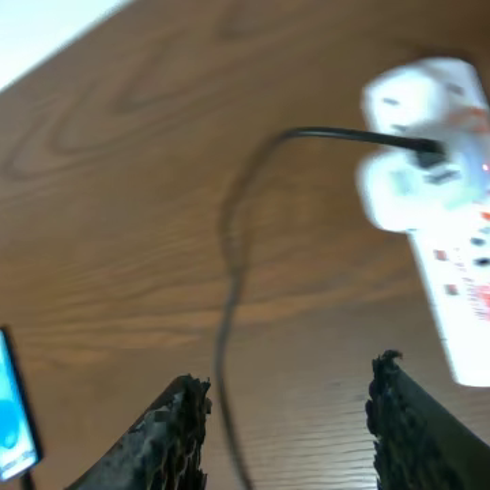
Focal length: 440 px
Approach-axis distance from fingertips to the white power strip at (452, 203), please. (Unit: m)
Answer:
0.17
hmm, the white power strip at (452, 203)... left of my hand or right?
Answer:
right
